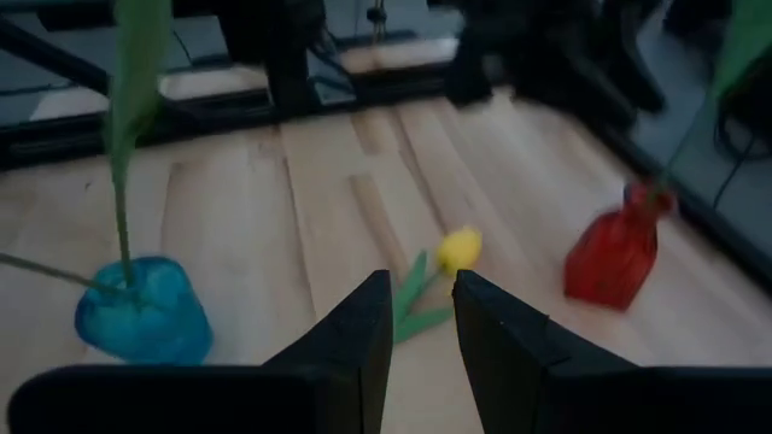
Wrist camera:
- the yellow tulip at x=458, y=251 left-right relation to gripper: right
